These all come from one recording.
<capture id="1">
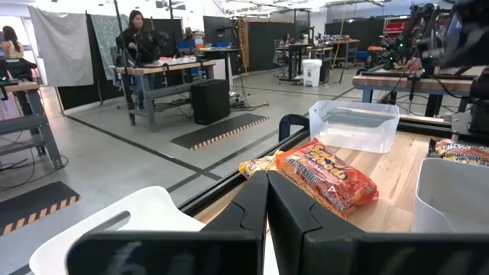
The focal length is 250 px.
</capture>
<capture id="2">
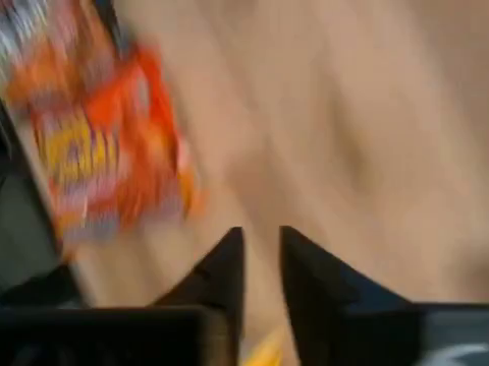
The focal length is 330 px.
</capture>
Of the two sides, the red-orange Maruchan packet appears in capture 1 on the right.
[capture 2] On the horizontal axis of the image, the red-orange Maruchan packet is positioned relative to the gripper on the left.
